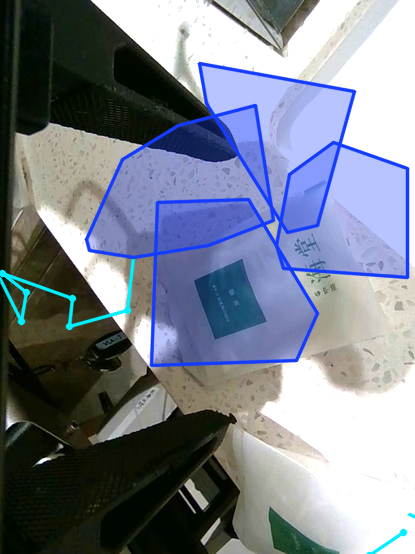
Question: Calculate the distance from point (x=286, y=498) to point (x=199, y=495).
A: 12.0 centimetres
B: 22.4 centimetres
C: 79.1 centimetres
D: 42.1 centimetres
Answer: C

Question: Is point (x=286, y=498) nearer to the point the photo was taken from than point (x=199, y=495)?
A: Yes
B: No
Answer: A

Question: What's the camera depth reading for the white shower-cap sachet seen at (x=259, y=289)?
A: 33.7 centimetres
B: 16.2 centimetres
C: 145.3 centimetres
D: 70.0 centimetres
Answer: B

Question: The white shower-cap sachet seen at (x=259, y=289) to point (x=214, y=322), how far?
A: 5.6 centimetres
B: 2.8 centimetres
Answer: B

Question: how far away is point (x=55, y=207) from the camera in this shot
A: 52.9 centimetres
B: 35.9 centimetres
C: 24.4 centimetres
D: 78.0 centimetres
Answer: C

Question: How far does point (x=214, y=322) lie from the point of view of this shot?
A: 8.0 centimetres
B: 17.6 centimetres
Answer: B

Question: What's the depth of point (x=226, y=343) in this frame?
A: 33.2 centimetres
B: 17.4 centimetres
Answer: B

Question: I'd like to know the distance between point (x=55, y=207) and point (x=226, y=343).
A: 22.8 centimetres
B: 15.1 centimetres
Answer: B

